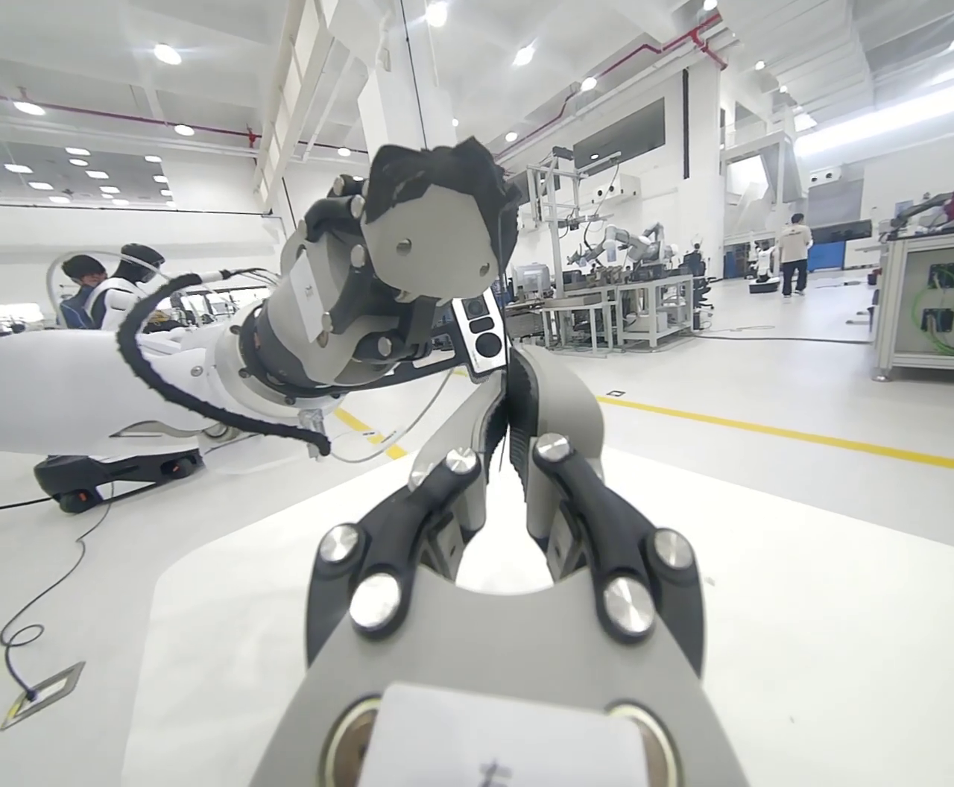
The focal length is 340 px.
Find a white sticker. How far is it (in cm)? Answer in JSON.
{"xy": [432, 736], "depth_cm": 4.3}
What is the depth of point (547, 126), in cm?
595.7
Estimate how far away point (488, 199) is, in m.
0.116
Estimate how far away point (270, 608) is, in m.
0.356
